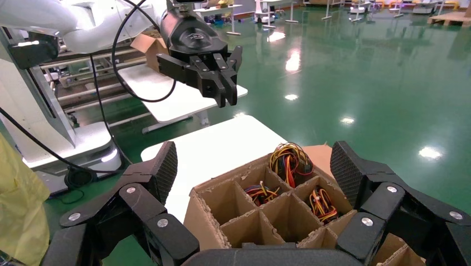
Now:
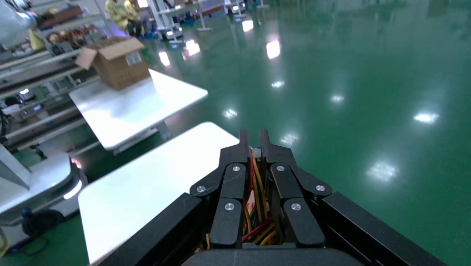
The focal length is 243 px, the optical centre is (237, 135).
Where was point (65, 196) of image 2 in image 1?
[102, 159]
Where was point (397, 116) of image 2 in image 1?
[405, 142]
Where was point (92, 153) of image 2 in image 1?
[123, 127]
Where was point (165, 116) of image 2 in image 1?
[212, 104]
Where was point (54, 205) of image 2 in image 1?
[92, 165]
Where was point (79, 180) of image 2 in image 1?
[115, 148]
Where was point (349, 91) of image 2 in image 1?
[360, 113]
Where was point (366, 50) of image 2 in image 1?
[384, 79]
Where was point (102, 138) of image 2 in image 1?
[156, 112]
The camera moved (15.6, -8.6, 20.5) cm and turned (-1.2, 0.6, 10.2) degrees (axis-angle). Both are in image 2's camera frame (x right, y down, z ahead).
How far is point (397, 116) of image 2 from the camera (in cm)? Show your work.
Same point in image 1: (405, 142)
Lens distortion: small
Corrected for the turn = (405, 142) rotated by (1.2, -0.6, -10.2) degrees = (400, 107)
Disparity in y = 107 - 116 = -9 px, too small to triangulate
Estimated depth ≈ 182.4 cm
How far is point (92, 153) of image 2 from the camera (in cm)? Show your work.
Same point in image 1: (123, 127)
Lens distortion: small
Corrected for the turn = (123, 127) rotated by (1.2, -0.6, -10.2) degrees = (120, 143)
Disparity in x = 120 - 92 = 28 px
Pixels from centre = 120 - 237 = -117 px
Depth = (focal length * move right - pixels from centre * move ahead) / disparity = (243 * 15.6 - (-117) * 20.5) / 28 = (3790.8 - (-2398.5)) / 28 = 6189.3 / 28 = 221.0 cm
